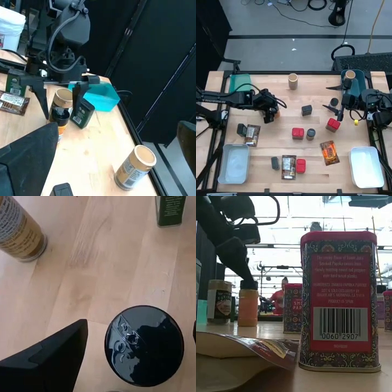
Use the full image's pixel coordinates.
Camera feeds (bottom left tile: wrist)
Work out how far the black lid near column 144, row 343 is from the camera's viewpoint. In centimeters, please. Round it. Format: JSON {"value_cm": 10}
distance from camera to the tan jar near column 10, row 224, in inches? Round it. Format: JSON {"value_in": 8}
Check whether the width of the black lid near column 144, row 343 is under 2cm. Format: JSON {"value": false}
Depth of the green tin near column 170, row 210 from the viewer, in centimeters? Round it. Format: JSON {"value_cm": 21}
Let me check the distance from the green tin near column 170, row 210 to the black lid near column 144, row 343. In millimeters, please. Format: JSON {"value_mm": 174}
